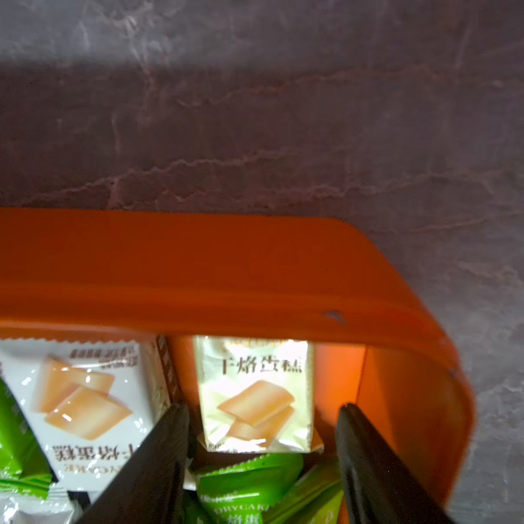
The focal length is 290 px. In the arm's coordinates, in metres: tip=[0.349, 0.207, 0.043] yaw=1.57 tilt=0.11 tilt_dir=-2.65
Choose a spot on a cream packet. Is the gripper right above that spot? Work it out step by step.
Cream packet: pixel (256, 394)
Where the gripper would land: (262, 389)
Gap right in the picture ≈ -0.002 m
Gap up in the picture ≈ -0.002 m
Picture right, in the arm's axes = (cos(yaw), sin(yaw)) = (cos(1.57), sin(1.57)) = (0.001, 1.000)
Picture up, in the arm's axes = (-sin(yaw), cos(yaw)) = (-1.000, 0.001)
Move = gap right × picture right + gap up × picture up = -0.002 × (0.001, 1.000) + (-0.002) × (-1.000, 0.001) = (0.002, -0.002) m
Target = tip + move = (0.349, 0.207) + (0.002, -0.002) = (0.351, 0.205) m
Distance to move = √(0.002² + (-0.002)²) = 0.003 m
Lined up (within 0.02 m)? 0.003 < 0.02, so yes
